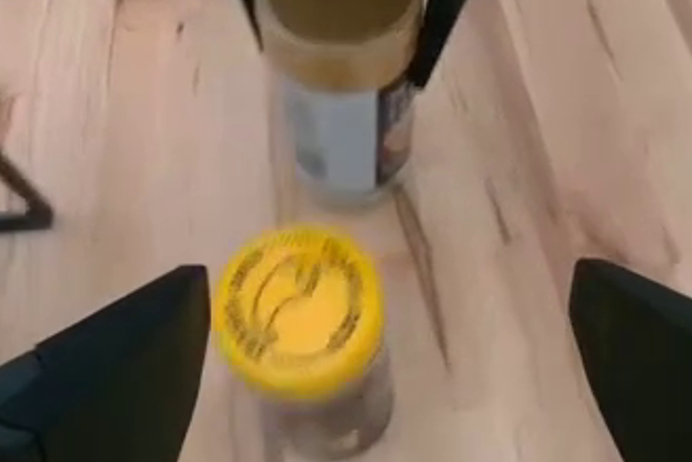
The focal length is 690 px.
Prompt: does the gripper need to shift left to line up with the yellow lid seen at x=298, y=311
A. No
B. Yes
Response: B

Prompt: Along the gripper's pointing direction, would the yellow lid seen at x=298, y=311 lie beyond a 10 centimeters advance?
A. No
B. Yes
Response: A

